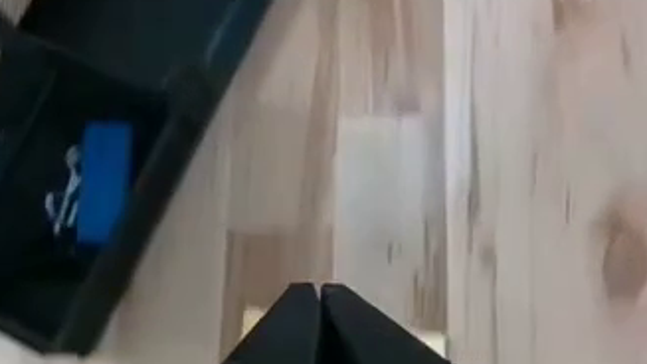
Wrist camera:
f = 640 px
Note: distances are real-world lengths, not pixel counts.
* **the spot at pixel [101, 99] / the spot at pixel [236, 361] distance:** 19.8 cm
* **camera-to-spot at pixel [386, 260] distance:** 25.4 cm
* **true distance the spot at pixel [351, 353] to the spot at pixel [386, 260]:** 17.6 cm
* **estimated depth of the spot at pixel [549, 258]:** 25.0 cm
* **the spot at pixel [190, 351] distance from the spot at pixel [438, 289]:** 10.0 cm
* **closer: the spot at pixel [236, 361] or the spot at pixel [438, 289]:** The spot at pixel [236, 361]
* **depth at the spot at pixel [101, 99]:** 24.8 cm
